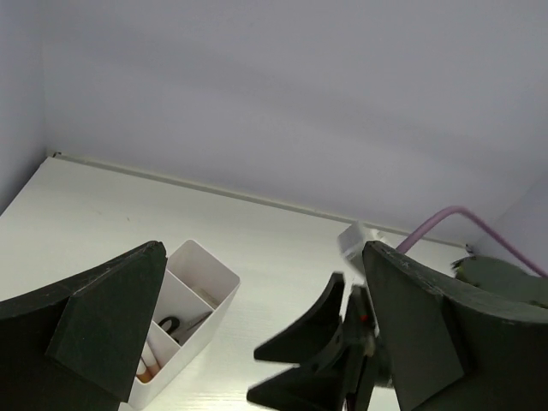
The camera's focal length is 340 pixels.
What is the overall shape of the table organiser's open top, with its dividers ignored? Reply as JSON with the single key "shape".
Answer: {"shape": "rectangular"}
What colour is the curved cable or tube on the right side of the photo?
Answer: Purplish pink
Check: the container at <199, 312> nearer than 37 inches to camera? Reply YES or NO.
Answer: YES
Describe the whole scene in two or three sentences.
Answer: A pale tabletop stands against a plain, light wall, with a white divided organiser holding a few items, including what look like scissors, towards the left. Dark gripper fingers reach in from the lower left and lower right. Between them is another dark, pointed device, with a curved cable or tube at the right.
